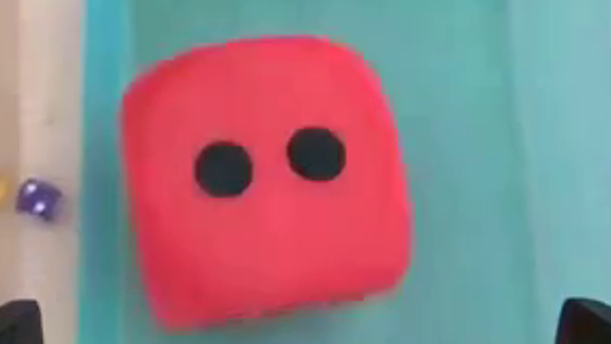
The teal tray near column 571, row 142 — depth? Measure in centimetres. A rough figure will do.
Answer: It's roughly 31 centimetres from the lens.
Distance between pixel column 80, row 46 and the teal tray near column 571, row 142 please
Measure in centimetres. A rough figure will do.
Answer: I get 21 centimetres.
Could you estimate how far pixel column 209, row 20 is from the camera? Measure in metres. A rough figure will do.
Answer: Roughly 0.30 metres from the viewpoint.
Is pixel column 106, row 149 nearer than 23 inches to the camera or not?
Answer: yep
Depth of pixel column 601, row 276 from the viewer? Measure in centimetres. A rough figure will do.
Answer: About 30 centimetres from the camera.
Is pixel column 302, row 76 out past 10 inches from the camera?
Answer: nope
